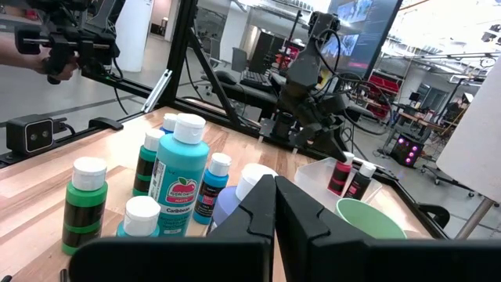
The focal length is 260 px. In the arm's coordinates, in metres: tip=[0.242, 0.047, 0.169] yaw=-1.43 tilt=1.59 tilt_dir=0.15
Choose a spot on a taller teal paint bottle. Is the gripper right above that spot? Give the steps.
Taller teal paint bottle: pixel (183, 150)
Going straight down, the gripper lands: below the picture
Gap right in the picture: about -0.060 m
Gap up in the picture: about 0.124 m
Picture right, in the arm's axes = (cos(yaw), sin(yaw)) = (cos(-1.43), sin(-1.43)) = (0.140, -0.990)
Picture up, in the arm's axes = (-sin(yaw), cos(yaw)) = (0.990, 0.140)
Move = gap right * picture right + gap up * picture up = -0.060 * (0.140, -0.990) + 0.124 * (0.990, 0.140) = (0.114, 0.077) m
Target = tip + move = (0.242, 0.047) + (0.114, 0.077) = (0.356, 0.124) m
Distance to move = sqrt(0.114^2 + 0.077^2) = 0.138 m
Lined up (within 0.02 m)? 0.138 >= 0.02, so no
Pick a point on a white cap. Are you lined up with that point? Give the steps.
White cap: pixel (89, 167)
Going straight down, the gripper lands: below the picture
Gap right in the picture: about -0.138 m
Gap up in the picture: about 0.115 m
Picture right, in the arm's axes = (cos(yaw), sin(yaw)) = (cos(-1.43), sin(-1.43)) = (0.140, -0.990)
Picture up, in the arm's axes = (-sin(yaw), cos(yaw)) = (0.990, 0.140)
Move = gap right * picture right + gap up * picture up = -0.138 * (0.140, -0.990) + 0.115 * (0.990, 0.140) = (0.095, 0.153) m
Target = tip + move = (0.242, 0.047) + (0.095, 0.153) = (0.337, 0.200) m
Distance to move = sqrt(0.095^2 + 0.153^2) = 0.180 m
Lined up (within 0.02 m)? 0.180 >= 0.02, so no
